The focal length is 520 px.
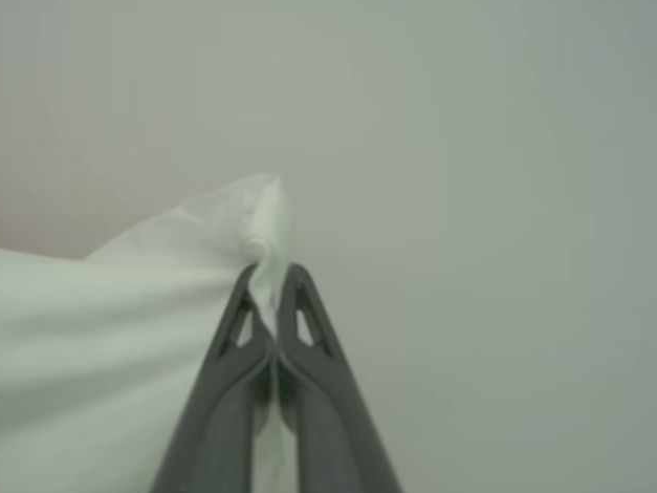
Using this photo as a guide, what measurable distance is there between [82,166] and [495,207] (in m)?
0.230

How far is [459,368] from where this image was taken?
13.10 inches

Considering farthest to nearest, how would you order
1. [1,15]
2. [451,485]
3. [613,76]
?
[451,485], [613,76], [1,15]

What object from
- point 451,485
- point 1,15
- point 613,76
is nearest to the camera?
point 1,15

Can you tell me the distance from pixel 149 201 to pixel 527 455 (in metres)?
0.302

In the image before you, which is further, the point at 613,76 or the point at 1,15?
the point at 613,76

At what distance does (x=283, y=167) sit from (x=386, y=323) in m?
0.115

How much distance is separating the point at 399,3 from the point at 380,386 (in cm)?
22.4

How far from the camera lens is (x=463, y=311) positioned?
0.317 m

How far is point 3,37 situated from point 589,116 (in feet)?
1.003

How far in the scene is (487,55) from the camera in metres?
0.264

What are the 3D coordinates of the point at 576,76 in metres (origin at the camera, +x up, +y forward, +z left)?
(0.086, 0.271, -0.124)

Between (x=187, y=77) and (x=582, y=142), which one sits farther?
(x=582, y=142)

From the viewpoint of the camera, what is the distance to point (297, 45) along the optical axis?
256 millimetres

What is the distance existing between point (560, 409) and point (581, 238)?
0.120 m

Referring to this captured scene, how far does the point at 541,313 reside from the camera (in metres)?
0.321

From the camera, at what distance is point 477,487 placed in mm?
372

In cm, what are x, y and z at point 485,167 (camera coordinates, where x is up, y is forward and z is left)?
(4.3, 28.5, -8.3)

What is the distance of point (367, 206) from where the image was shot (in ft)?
0.949

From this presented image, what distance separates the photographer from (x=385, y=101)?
0.269 metres

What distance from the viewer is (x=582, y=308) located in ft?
1.054

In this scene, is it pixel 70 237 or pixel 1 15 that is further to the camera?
pixel 70 237

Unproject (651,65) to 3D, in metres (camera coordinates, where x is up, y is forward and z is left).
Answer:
(0.091, 0.272, -0.161)
